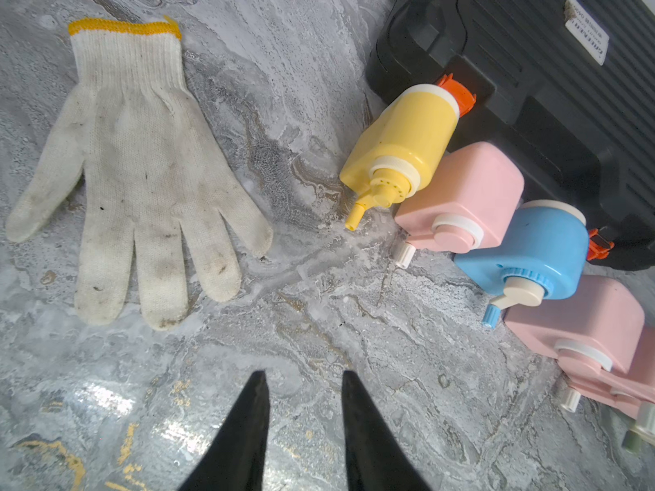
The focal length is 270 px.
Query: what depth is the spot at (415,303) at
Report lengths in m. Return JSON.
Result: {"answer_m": 0.272}
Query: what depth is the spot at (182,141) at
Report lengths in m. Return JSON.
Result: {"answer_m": 0.192}
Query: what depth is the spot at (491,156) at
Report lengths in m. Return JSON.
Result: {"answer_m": 0.215}
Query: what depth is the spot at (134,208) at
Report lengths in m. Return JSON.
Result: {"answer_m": 0.180}
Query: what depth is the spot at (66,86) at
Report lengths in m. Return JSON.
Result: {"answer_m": 0.177}
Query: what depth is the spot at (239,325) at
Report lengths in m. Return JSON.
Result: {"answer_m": 0.209}
